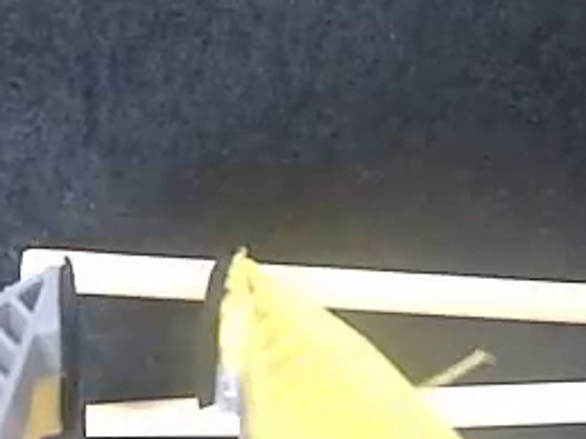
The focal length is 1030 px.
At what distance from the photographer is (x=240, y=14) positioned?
0.471ft

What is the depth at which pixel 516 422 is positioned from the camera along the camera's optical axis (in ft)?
0.514

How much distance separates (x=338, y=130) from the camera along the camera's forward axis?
148mm

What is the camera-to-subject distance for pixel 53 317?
0.119 meters

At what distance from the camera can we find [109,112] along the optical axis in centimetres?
14.2

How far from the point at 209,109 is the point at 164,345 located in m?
0.034

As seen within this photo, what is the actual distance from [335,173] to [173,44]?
3.0cm

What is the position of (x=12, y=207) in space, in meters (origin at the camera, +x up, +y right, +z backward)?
(0.002, -0.039, -0.142)

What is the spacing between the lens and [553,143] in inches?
6.00

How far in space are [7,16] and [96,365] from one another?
51 mm

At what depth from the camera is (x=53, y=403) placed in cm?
12.0

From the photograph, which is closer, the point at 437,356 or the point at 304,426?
the point at 304,426

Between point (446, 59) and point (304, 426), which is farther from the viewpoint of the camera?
point (446, 59)

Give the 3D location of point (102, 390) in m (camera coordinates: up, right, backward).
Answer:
(-0.024, -0.027, -0.147)

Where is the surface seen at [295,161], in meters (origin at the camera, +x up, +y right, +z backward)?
(0.008, 0.000, -0.147)

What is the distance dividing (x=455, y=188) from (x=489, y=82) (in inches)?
0.63

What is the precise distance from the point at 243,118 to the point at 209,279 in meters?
0.023

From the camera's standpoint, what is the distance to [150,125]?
143mm

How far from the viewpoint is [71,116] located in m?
0.141
